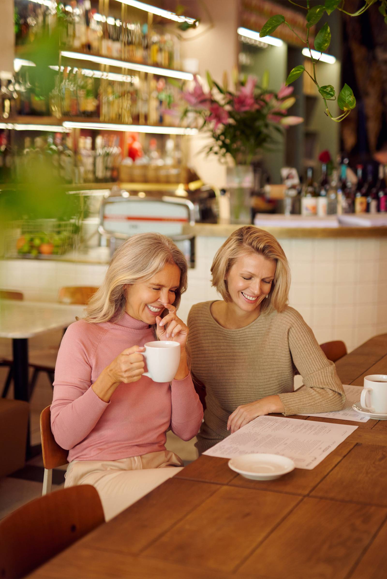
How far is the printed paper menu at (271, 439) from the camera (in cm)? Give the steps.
Opposite edges: (203, 453), (356, 426)
Actual size ≈ 33.7 cm
Size in pixels = √((356 − 203)² + (453 − 426)²) = 155 px
Focal length ≈ 650 px
Depth = focal length × actual size ÷ size in pixels = 650 × 33.7 ÷ 155 = 141.3 cm
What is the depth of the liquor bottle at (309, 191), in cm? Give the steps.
Opposite edges: (309, 167), (309, 216)
Actual size ≈ 31.5 cm
Size in pixels = 216 − 167 = 49 px
Depth = focal length × actual size ÷ size in pixels = 650 × 31.5 ÷ 49 = 417.9 cm
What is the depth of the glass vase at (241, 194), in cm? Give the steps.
Opposite edges: (240, 164), (240, 223)
Actual size ≈ 36.7 cm
Size in pixels = 223 − 164 = 59 px
Depth = focal length × actual size ÷ size in pixels = 650 × 36.7 ÷ 59 = 404.3 cm
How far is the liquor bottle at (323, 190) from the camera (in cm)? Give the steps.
Opposite edges: (324, 163), (321, 216)
Actual size ≈ 34.2 cm
Size in pixels = √((324 − 321)² + (216 − 163)²) = 53 px
Depth = focal length × actual size ÷ size in pixels = 650 × 34.2 ÷ 53 = 419.4 cm
